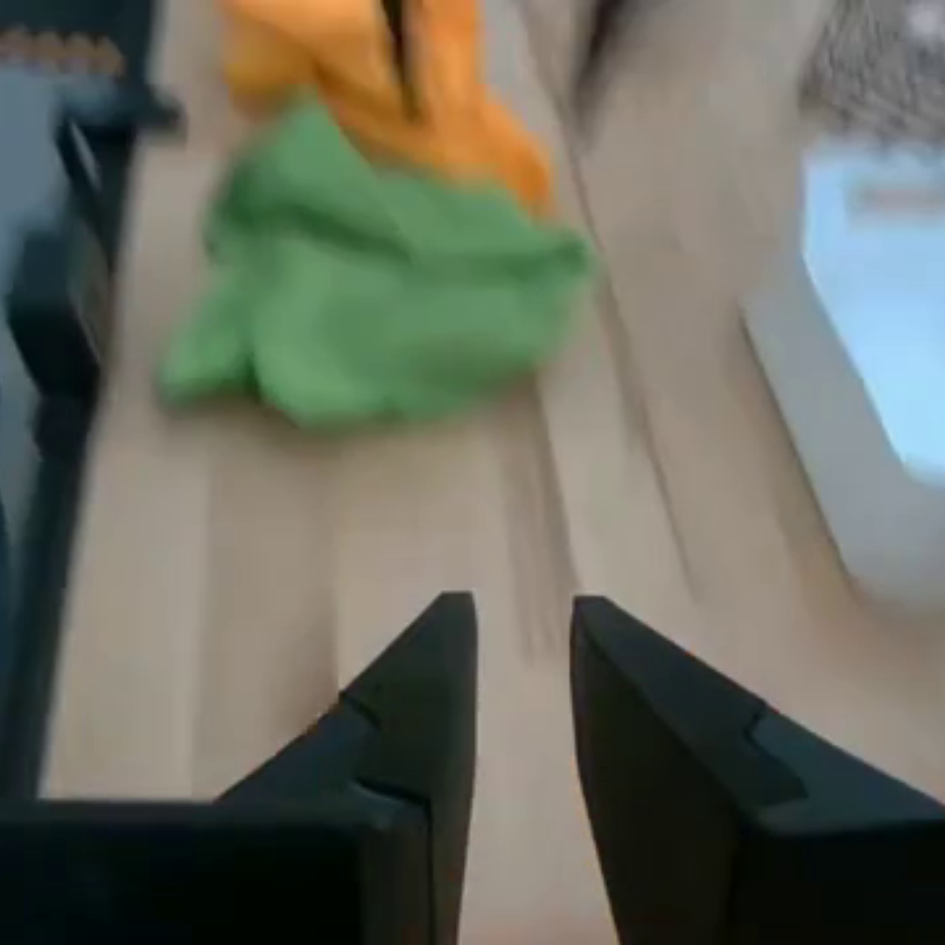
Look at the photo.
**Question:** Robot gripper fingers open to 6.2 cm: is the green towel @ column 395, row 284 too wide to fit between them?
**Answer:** Yes.

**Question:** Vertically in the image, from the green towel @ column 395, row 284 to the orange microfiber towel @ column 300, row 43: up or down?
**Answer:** Up.

